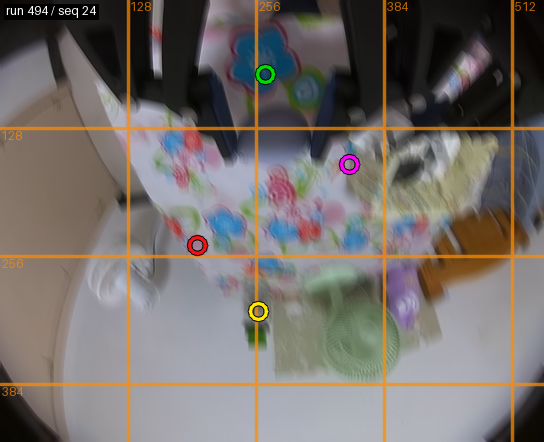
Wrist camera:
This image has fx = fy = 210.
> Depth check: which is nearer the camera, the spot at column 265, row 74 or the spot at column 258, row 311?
Going with the spot at column 265, row 74.
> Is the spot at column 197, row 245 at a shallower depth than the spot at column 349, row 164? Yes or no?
No.
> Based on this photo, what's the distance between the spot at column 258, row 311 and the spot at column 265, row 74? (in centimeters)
I get 54.1 cm.
